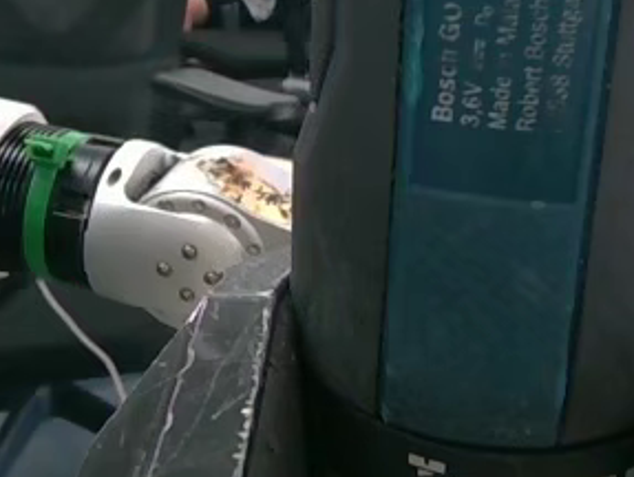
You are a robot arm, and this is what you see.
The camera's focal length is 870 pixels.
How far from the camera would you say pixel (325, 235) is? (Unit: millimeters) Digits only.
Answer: 72
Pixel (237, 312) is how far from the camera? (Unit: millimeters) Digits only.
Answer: 80
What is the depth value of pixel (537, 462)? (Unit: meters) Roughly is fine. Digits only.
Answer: 0.07
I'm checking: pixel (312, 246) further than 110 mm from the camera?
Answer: nope
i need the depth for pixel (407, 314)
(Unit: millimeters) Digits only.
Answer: 69
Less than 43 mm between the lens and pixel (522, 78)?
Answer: nope
